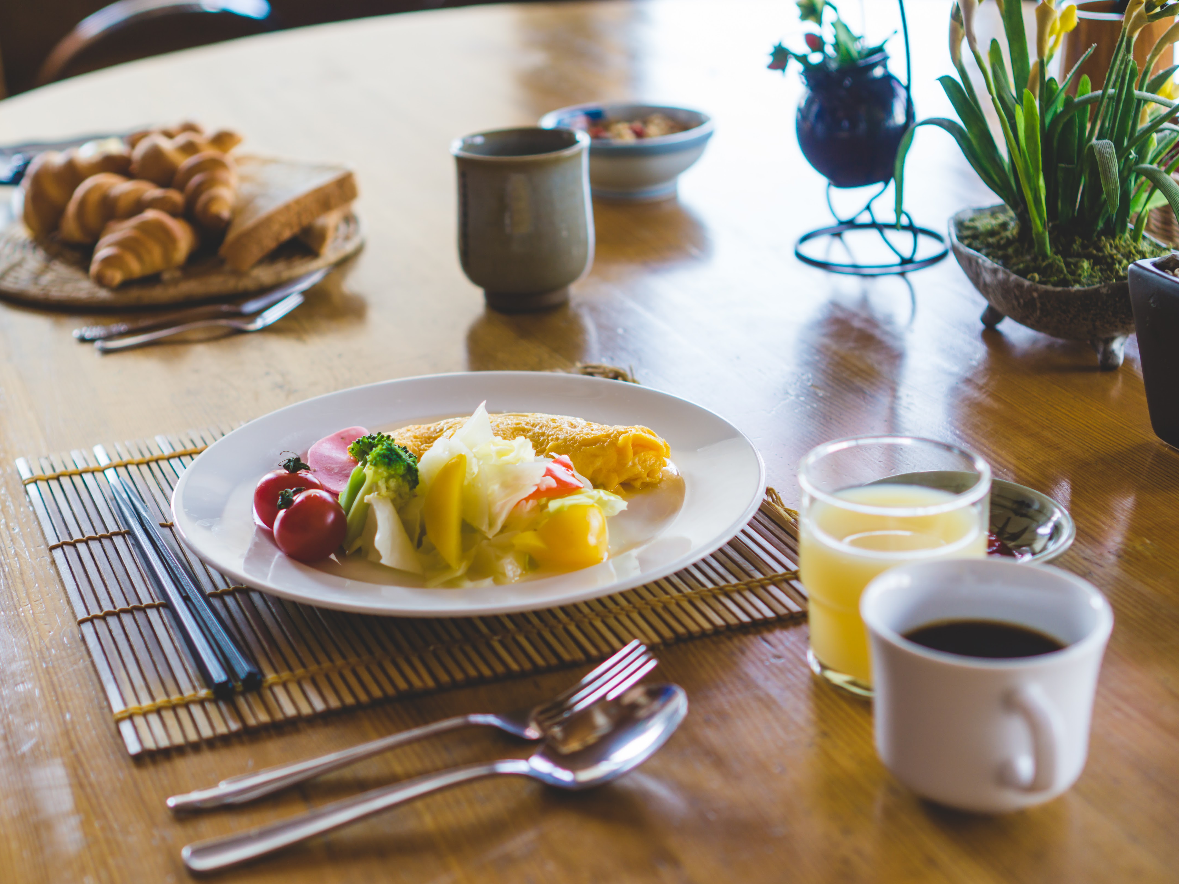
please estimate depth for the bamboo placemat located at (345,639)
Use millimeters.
706 mm
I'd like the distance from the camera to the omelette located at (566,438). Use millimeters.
779 mm
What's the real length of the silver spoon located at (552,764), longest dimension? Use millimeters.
192 mm
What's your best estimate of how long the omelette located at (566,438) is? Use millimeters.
126 mm
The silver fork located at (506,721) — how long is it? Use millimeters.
193 mm
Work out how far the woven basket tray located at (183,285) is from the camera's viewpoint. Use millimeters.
1114 mm
